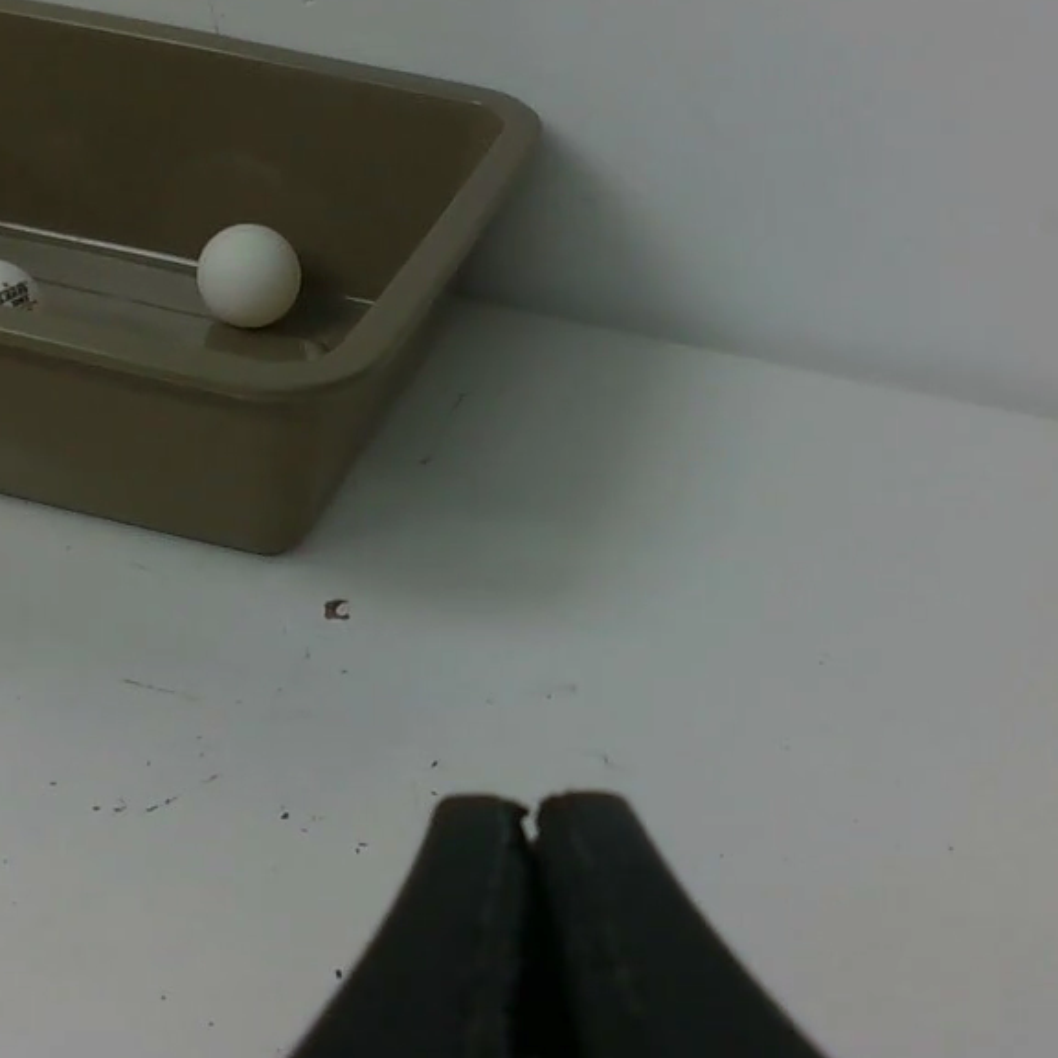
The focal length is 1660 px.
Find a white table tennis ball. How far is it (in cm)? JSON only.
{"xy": [248, 270], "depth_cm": 63.8}
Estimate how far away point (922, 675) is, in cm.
52.0
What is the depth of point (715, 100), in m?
0.622
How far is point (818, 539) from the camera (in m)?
0.574
